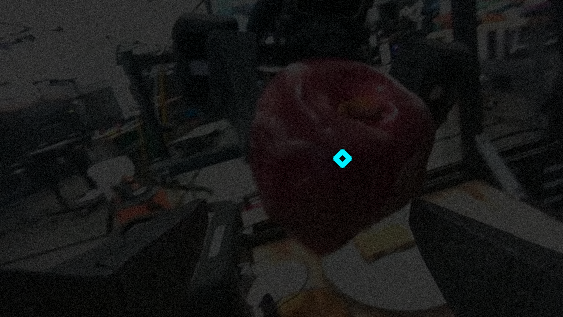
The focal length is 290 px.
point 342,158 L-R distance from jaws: 0.3 inches to the right
